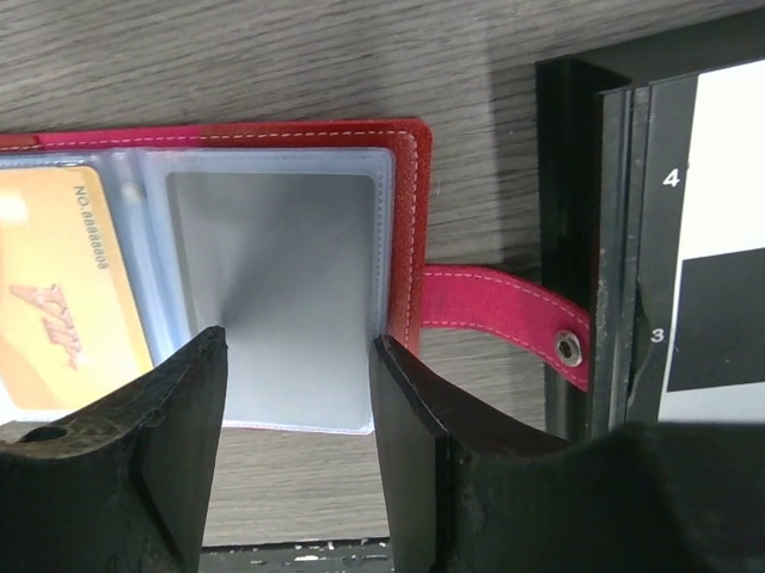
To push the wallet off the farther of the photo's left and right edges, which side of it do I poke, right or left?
left
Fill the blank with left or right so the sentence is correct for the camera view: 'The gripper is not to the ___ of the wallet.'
left
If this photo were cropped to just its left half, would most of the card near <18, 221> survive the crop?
yes
